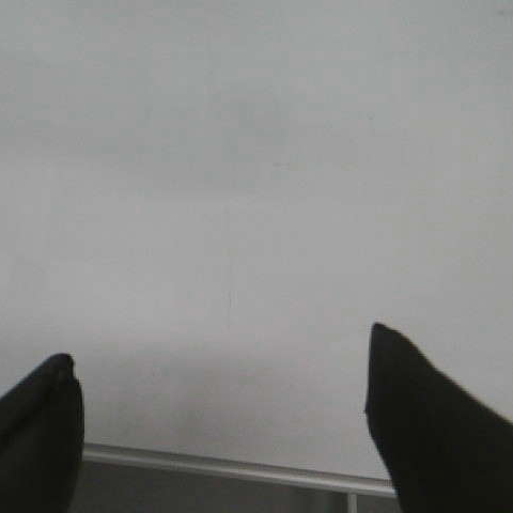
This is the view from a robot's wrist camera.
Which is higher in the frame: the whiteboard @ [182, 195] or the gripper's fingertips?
The whiteboard @ [182, 195] is higher in the frame.
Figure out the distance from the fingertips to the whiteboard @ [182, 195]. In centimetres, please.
I estimate 19.7 centimetres.
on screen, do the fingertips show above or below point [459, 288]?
The fingertips appear below point [459, 288] in the image.
